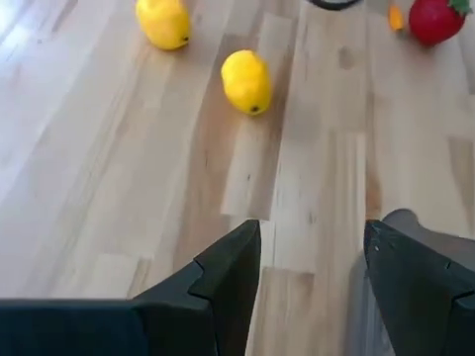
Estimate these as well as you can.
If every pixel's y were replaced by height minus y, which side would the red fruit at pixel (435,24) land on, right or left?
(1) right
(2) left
1
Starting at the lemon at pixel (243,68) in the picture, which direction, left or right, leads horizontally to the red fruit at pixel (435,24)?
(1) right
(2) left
1
